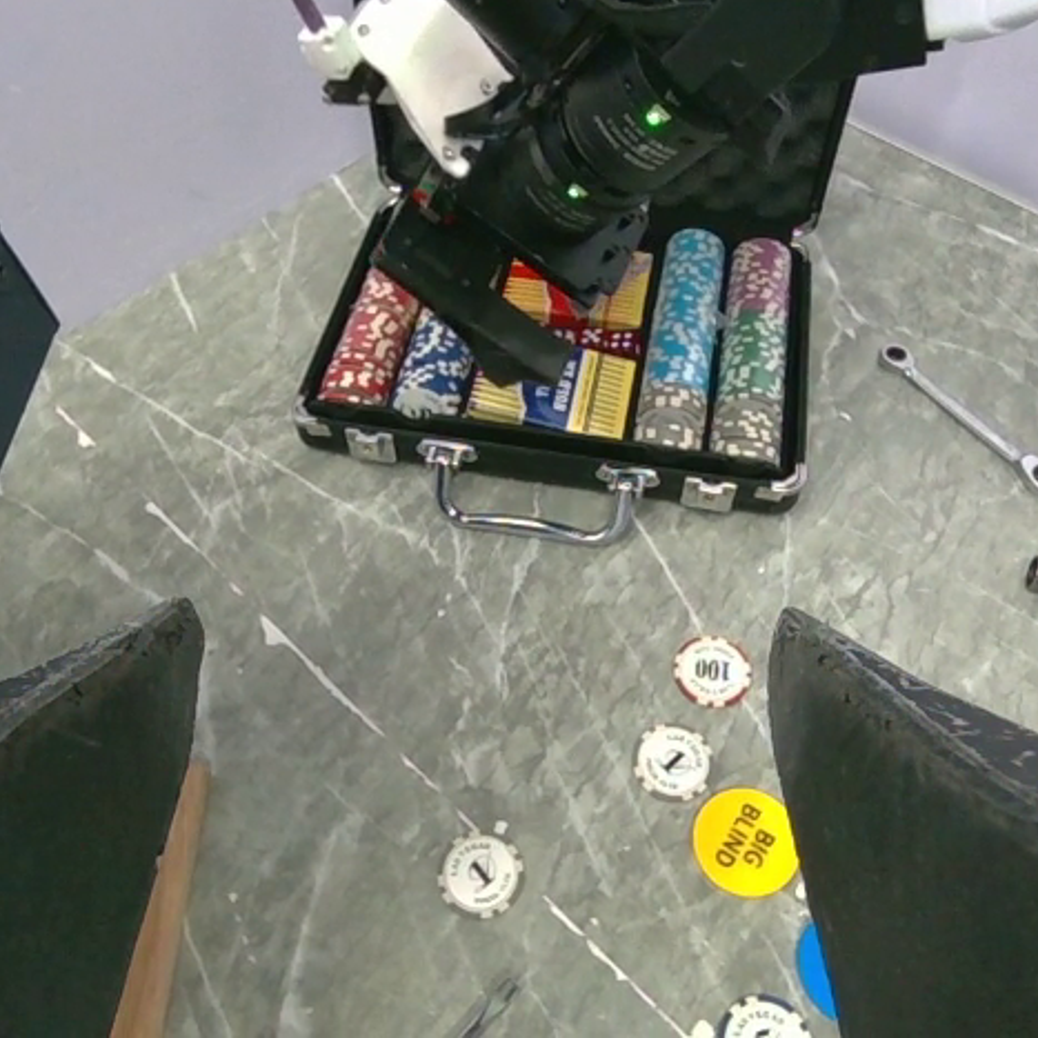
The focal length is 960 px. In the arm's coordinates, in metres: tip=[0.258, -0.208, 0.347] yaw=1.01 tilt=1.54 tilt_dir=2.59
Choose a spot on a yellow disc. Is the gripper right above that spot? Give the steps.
Yellow disc: at (743, 854)
Going straight down, the gripper lands at: (526, 1014)
Gap right in the image ≈ 0.100 m
Gap up in the image ≈ 0.066 m
Image right, in the arm's axes = (cos(yaw), sin(yaw)) = (cos(1.01), sin(1.01)) = (0.532, 0.847)
Image up, in the arm's axes = (-sin(yaw), cos(yaw)) = (-0.847, 0.532)
Move = gap right × image right + gap up × image up = 0.100 × (0.532, 0.847) + 0.066 × (-0.847, 0.532) = (-0.003, 0.120) m
New position = tip + move = (0.258, -0.208) + (-0.003, 0.120) = (0.255, -0.088) m
Distance to move = √((-0.003)² + 0.120²) = 0.120 m
Lined up (within 0.02 m)? 0.120 ≥ 0.02, so no
